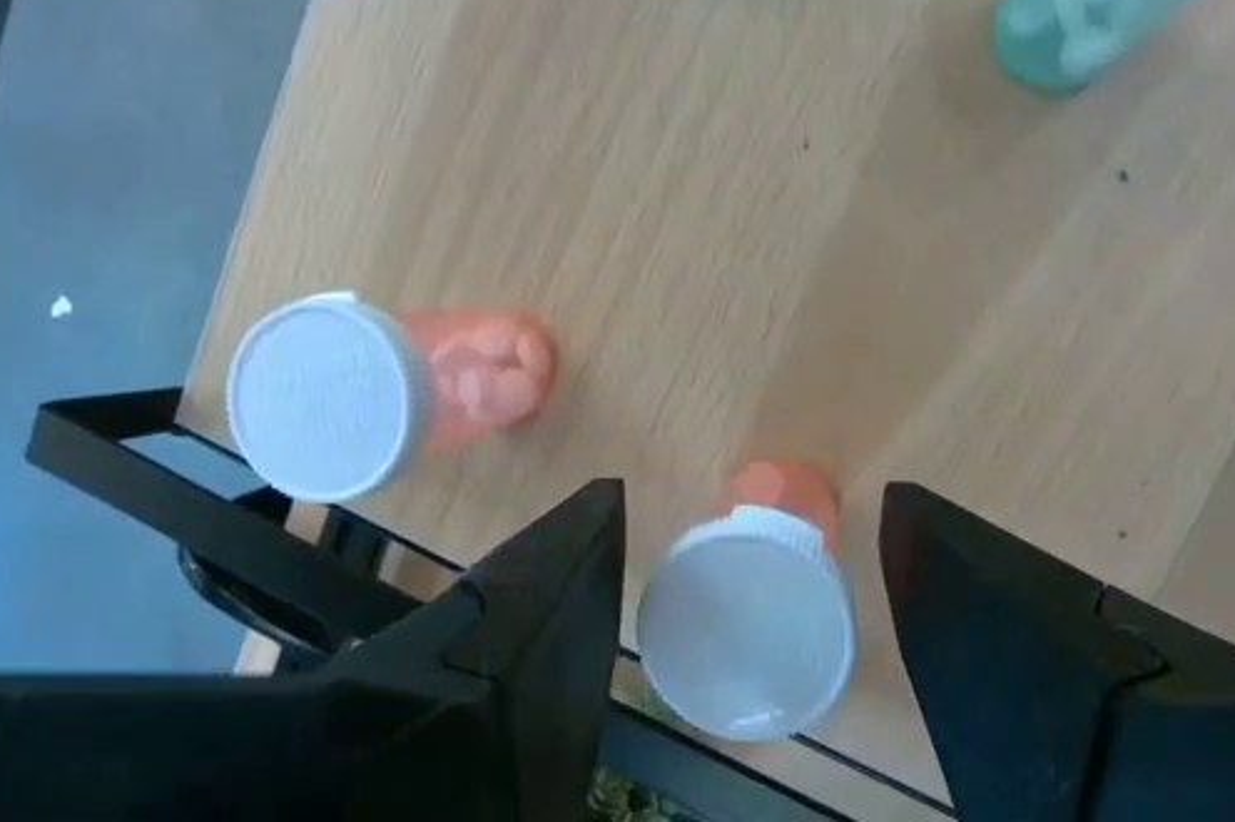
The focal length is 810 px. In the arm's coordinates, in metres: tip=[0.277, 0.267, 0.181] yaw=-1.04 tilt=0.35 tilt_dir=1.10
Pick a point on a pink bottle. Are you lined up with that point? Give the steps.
Pink bottle: at (740, 611)
Going straight down, the gripper lands at: (769, 521)
Error right in the image: about -0.001 m
Error up in the image: about -0.008 m
Image right, in the arm's axes = (cos(yaw), sin(yaw)) = (cos(-1.04), sin(-1.04)) = (0.506, -0.862)
Image up, in the arm's axes = (-sin(yaw), cos(yaw)) = (0.862, 0.506)
Move = error right * image right + error up * image up = -0.001 * (0.506, -0.862) + (-0.008) * (0.862, 0.506) = (-0.007, -0.003) m
Goal = tip + move = (0.277, 0.267) + (-0.007, -0.003) = (0.270, 0.264) m
Distance to move = sqrt((-0.007)^2 + (-0.003)^2) = 0.008 m
Lined up (within 0.02 m)? 0.008 < 0.02, so yes
